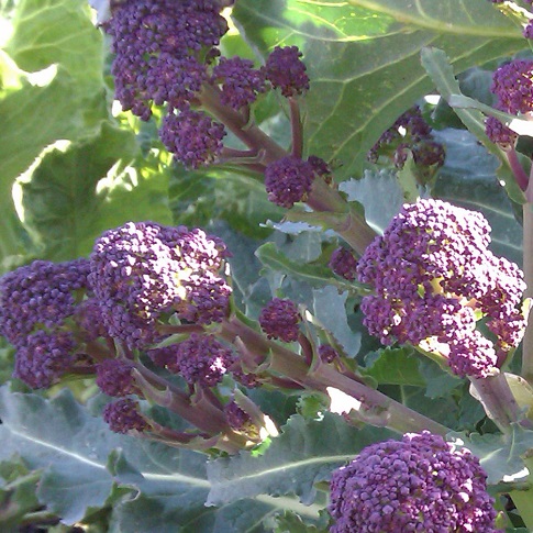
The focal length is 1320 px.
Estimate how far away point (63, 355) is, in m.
0.45
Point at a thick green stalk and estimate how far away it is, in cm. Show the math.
Position in the image: (326, 379)
Edges: (221, 326), (443, 434)
Size in pixels = √((443 - 221)² + (434 - 326)²) = 247 px
Real size ≈ 8.5 cm
Depth = focal length · real size / size in pixels = 1320 · 8.5 / 247 = 45.4 cm
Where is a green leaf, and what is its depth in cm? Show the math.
Position in the image: (291, 459)
Edges: (210, 492), (384, 429)
Size in pixels = √((384 - 210)² + (492 - 429)²) = 185 px
Real size ≈ 6.4 cm
Depth = focal length · real size / size in pixels = 1320 · 6.4 / 185 = 45.7 cm
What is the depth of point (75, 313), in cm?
45.9
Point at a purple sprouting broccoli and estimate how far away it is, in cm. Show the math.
Position in the image: (443, 287)
Edges: (388, 228), (504, 357)
Size in pixels = √((504 - 388)² + (357 - 228)²) = 173 px
Real size ≈ 5.4 cm
Depth = focal length · real size / size in pixels = 1320 · 5.4 / 173 = 41.2 cm
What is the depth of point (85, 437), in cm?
57.0
